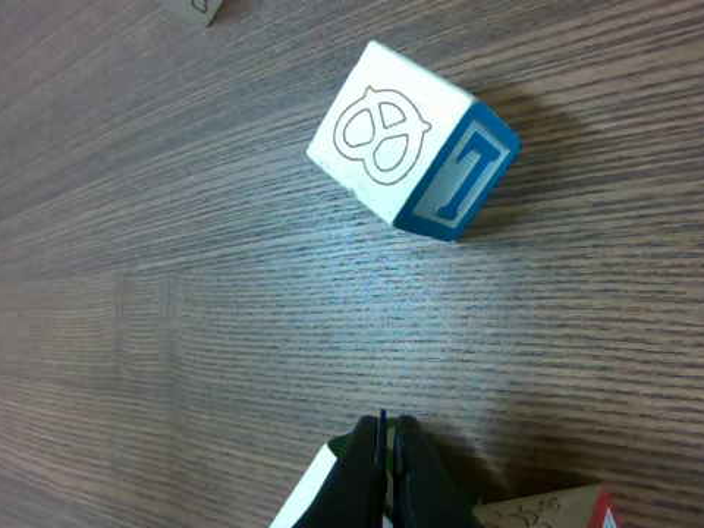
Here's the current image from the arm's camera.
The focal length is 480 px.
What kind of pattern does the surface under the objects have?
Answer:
It has a streaky brown wood-grain pattern.
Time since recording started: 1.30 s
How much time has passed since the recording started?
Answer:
1.30 s have passed since the recording started.
How far is the blue-edged cube @ (415, 140) from me, looking through this camera? No need to be exact.
Answer:
4 inches
Give me the depth of the surface at (316, 310). No need to be exact.
Answer:
6 inches
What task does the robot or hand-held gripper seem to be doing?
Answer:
Picking up toy blocks
I want to know how far the surface at (206, 176) is from the surface at (420, 223). No need to be exact.
Answer:
4 inches
farther from camera: the surface at (206, 176) or the surface at (420, 223)?
Answer:
The surface at (206, 176)
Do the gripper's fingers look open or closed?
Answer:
The gripper looks closed or almost closed, with only a thin gap between its fingers.
